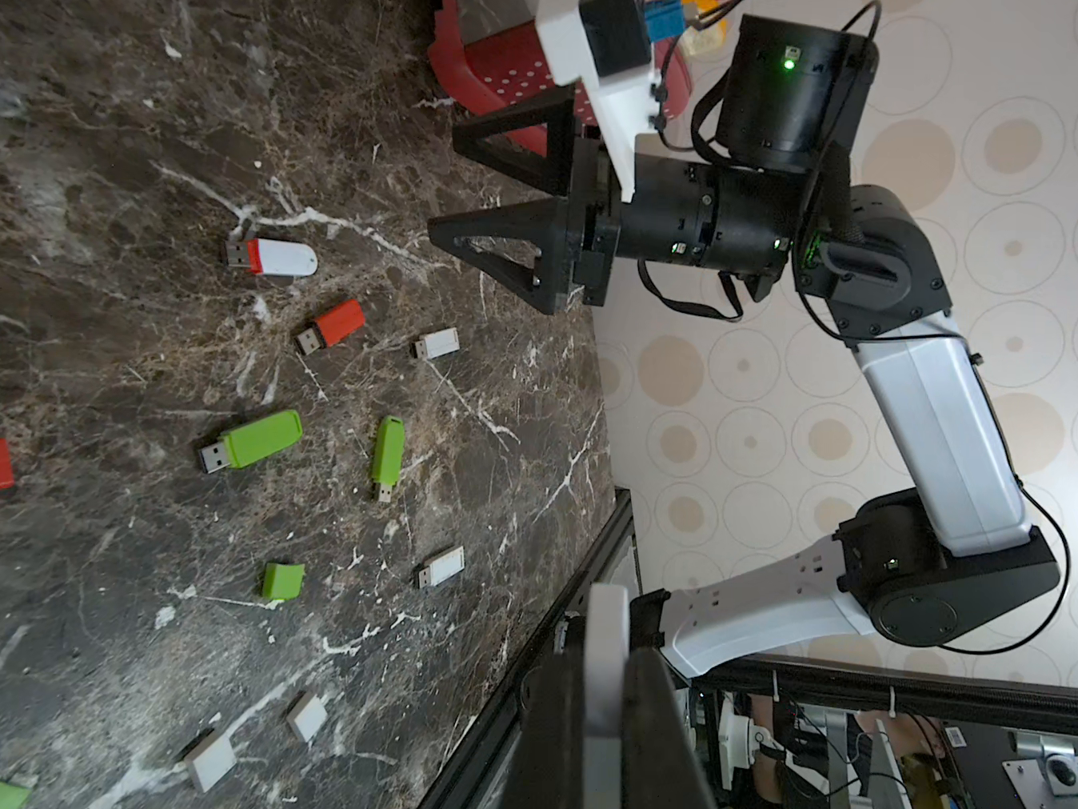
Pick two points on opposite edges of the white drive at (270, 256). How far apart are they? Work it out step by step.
True span ≈ 5.0 cm
Edge pixels: (225, 252), (318, 262)
Span in the image = √((318 − 225)² + (262 − 252)²) = 94 px
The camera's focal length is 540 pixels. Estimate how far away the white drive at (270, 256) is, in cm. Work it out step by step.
Depth = focal length × true span / span in the image = 540 × 5.0 / 94 = 28.7 cm
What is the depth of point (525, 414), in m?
0.578
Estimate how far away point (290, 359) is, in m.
0.315
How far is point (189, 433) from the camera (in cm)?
26.0
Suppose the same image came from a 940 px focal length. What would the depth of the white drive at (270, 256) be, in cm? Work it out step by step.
Depth = focal length × true span / span in the image = 940 × 5.0 / 94 = 50.0 cm
